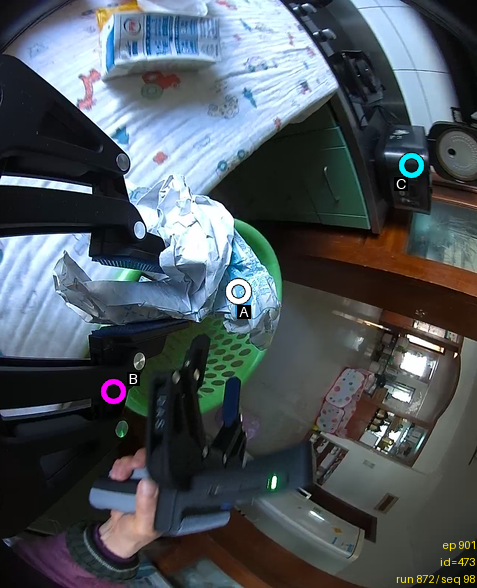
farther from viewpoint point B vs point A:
Point A.
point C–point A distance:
67.5 centimeters.
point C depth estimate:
41.9 centimeters.
